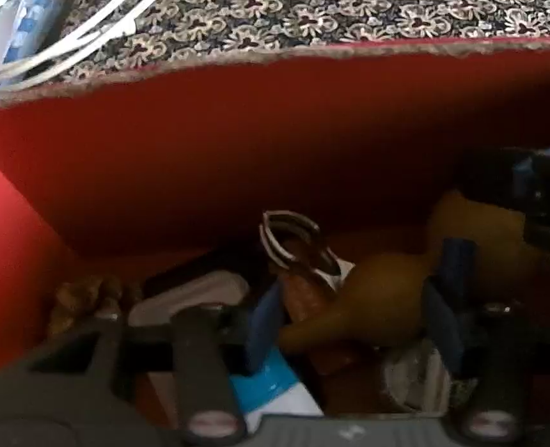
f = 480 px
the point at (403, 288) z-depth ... 18.2 centimeters
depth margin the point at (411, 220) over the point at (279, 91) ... 7.4 centimeters
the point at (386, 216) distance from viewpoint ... 22.5 centimeters
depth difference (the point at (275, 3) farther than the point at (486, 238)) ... 16.7 centimeters
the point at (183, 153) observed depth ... 18.0 centimeters
